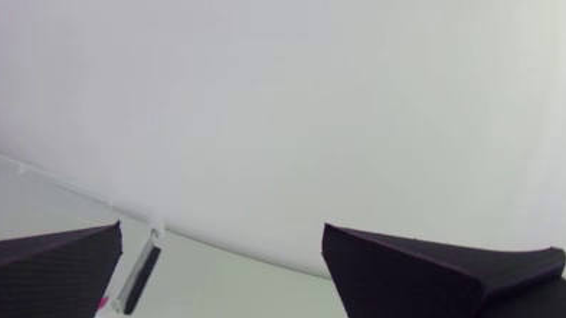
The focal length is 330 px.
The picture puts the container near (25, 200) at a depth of 33 centimeters.
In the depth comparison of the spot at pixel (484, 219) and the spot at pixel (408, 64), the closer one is the spot at pixel (408, 64).
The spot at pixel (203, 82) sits 53 centimeters from the camera.
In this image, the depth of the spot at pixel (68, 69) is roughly 53 centimeters.
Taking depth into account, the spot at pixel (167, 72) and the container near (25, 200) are 32 centimeters apart.
